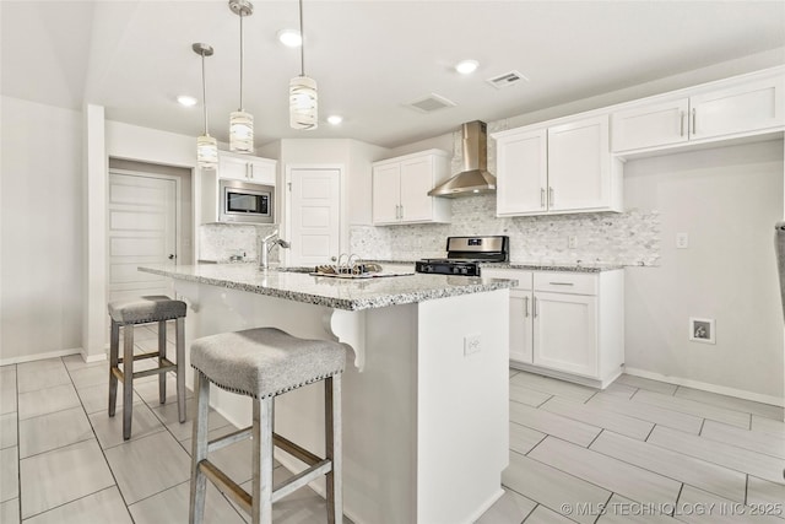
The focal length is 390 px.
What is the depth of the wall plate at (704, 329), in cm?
288.5
